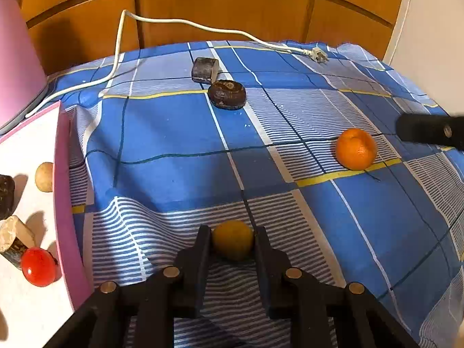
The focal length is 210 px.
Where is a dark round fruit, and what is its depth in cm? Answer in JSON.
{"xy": [226, 94], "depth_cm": 20.8}
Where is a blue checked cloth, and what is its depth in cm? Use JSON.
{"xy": [161, 163], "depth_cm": 16.3}
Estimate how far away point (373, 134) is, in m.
0.224
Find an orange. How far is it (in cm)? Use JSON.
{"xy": [356, 146], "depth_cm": 15.9}
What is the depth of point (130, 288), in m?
0.068
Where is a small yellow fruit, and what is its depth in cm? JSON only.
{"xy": [233, 235], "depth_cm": 11.0}
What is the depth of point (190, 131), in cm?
19.3
